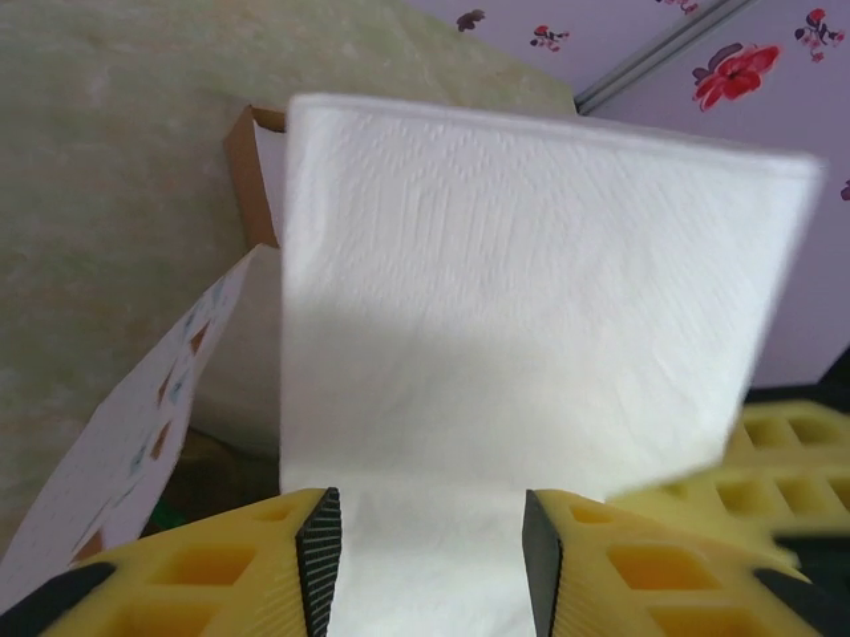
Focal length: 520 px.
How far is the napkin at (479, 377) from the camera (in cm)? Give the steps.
Actual size ≈ 10.6 cm
Opposite edges: (282, 361), (741, 399)
Size in pixels = √((741 - 282)² + (399 - 361)²) = 461 px
Distance from the camera = focal length × actual size / size in pixels = 520 × 10.6 / 461 = 12.0 cm
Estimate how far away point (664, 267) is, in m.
0.106
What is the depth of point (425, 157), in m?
0.100
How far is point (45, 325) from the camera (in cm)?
33.0
